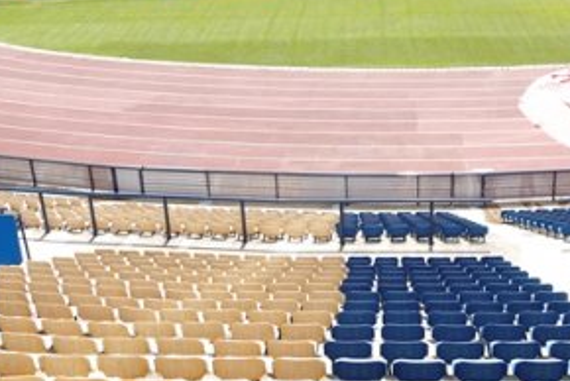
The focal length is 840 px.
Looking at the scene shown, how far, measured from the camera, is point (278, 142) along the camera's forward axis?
28.0 metres

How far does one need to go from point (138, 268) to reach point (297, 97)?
633 inches

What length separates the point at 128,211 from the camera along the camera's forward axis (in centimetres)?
2238

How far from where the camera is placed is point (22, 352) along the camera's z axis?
1047 cm

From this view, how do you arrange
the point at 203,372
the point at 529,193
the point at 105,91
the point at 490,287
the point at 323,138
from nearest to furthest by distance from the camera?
the point at 203,372
the point at 490,287
the point at 529,193
the point at 323,138
the point at 105,91

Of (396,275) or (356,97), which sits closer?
(396,275)

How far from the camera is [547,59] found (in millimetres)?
33115

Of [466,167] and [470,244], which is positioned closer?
[470,244]

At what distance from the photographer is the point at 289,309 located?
1261 centimetres

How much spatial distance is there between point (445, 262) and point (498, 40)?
20917 mm

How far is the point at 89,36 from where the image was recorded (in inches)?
1551

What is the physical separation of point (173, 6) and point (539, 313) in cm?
3451

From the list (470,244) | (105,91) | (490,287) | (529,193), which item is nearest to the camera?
(490,287)

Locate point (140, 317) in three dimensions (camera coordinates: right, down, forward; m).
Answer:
(-2.03, 1.80, 12.28)

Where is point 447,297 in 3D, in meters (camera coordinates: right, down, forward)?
(2.63, 1.73, 13.42)

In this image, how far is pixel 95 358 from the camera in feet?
33.0

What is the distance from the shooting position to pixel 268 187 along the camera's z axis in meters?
23.6

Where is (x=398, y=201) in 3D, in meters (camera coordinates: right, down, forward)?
(2.96, 0.28, 21.61)

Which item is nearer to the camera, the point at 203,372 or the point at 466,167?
the point at 203,372

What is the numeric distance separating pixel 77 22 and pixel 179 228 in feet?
77.6

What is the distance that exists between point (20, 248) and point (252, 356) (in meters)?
9.35

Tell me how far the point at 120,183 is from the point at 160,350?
42.9ft

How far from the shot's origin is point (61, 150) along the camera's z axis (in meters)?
28.6
